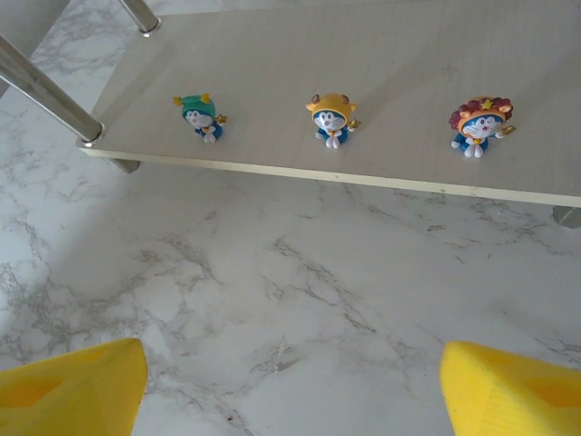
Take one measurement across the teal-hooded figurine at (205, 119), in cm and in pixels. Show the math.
Physical size ≈ 4.6 cm
Opposite edges: (187, 96), (219, 136)
Size in pixels = √((219 - 187)² + (136 - 96)²) = 51 px
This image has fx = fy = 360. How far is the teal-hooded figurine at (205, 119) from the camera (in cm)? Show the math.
Depth = focal length · physical size / size in pixels = 360 · 4.6 / 51 = 32.5 cm
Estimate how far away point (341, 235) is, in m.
0.338
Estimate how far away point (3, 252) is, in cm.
43.9
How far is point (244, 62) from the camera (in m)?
0.371
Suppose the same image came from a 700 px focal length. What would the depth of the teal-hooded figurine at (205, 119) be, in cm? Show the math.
Depth = focal length · physical size / size in pixels = 700 · 4.6 / 51 = 63.1 cm
